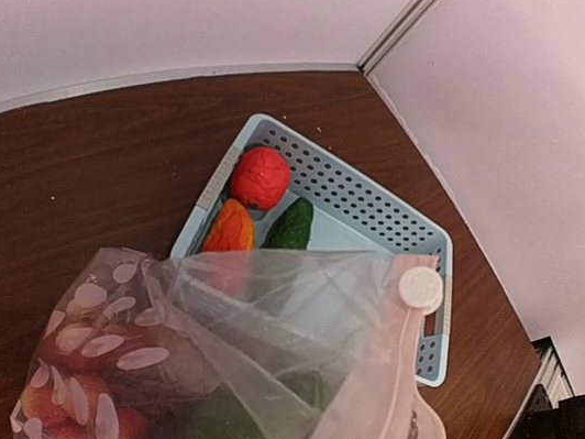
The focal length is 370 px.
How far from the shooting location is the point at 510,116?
1.852ft

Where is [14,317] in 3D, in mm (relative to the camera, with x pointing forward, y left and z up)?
(261, 251, -81)

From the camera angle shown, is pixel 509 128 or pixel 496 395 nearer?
pixel 496 395

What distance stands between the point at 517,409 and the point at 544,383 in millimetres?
123

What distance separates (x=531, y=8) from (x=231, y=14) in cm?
49.8

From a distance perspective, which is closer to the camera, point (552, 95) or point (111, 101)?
point (111, 101)

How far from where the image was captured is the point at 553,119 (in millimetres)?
506

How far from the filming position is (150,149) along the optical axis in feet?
1.343

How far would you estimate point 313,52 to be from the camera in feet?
2.118

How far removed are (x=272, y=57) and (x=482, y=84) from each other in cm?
38.2

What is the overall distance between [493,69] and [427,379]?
54.2cm

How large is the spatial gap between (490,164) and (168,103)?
558 mm

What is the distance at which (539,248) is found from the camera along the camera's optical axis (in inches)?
22.76

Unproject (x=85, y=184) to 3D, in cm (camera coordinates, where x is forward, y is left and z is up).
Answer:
(35.2, 22.0, 4.0)

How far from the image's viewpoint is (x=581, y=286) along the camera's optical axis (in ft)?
1.727

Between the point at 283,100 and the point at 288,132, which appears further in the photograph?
the point at 283,100

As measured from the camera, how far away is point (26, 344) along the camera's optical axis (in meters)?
0.256

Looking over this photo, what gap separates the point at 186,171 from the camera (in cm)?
41.9

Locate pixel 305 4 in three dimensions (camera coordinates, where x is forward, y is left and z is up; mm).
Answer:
(516, -14, 336)

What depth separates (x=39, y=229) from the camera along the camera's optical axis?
1.008 feet

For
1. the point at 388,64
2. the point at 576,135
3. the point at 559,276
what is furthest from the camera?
the point at 388,64

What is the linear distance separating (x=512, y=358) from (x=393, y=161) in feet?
1.349

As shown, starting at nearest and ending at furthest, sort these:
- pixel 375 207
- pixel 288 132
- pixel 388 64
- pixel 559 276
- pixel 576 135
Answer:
pixel 288 132 < pixel 375 207 < pixel 576 135 < pixel 559 276 < pixel 388 64
